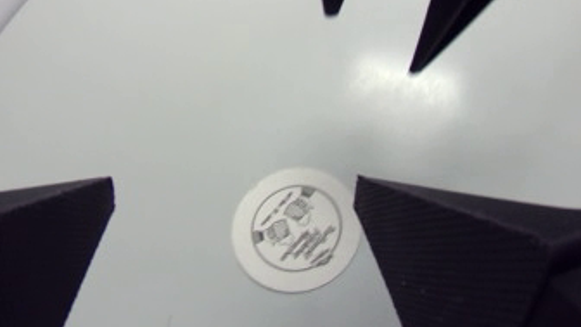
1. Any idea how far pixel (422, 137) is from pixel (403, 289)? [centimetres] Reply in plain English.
In the real scene, pixel (422, 137) and pixel (403, 289) are separated by 23.9 centimetres, point to point.
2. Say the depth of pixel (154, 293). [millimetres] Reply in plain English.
The range from the camera to pixel (154, 293) is 302 millimetres.
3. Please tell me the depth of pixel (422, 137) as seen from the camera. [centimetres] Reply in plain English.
Relative to the camera, pixel (422, 137) sits at a depth of 31.2 centimetres.
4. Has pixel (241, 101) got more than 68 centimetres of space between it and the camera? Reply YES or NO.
NO
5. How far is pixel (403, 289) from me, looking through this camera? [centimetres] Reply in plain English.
In this image, the depth of pixel (403, 289) is roughly 9.3 centimetres.
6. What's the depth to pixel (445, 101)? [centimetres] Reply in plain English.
From where the picture was taken, pixel (445, 101) is about 32.1 centimetres away.
